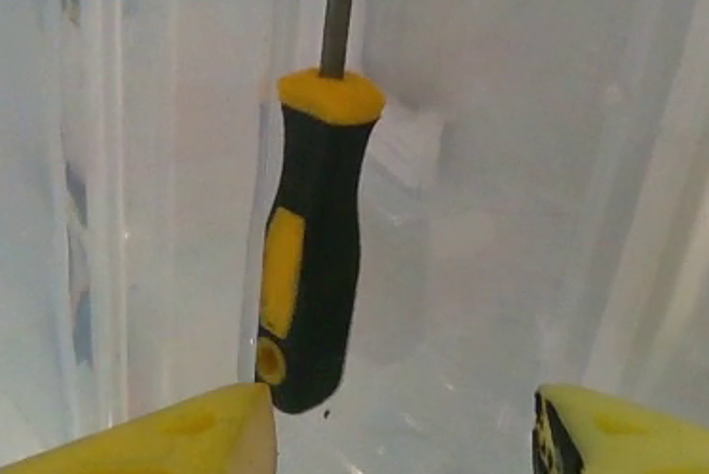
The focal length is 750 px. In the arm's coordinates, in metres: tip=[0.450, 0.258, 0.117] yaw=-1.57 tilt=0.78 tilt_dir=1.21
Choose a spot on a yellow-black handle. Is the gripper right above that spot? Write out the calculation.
Yellow-black handle: at (312, 238)
Where the gripper would land: (704, 232)
Error right in the image ≈ -0.030 m
Error up in the image ≈ 0.014 m
Image right, in the arm's axes = (cos(yaw), sin(yaw)) = (cos(-1.57), sin(-1.57)) = (0.001, -1.000)
Image up, in the arm's axes = (-sin(yaw), cos(yaw)) = (1.000, 0.001)
Move = error right · image right + error up · image up = -0.030 · (0.001, -1.000) + 0.014 · (1.000, 0.001) = (0.014, 0.030) m
Goal = tip + move = (0.450, 0.258) + (0.014, 0.030) = (0.464, 0.288) m
Length of the move = √(0.014² + 0.030²) = 0.033 m
Lined up (within 0.02 m)? 0.033 ≥ 0.02, so no
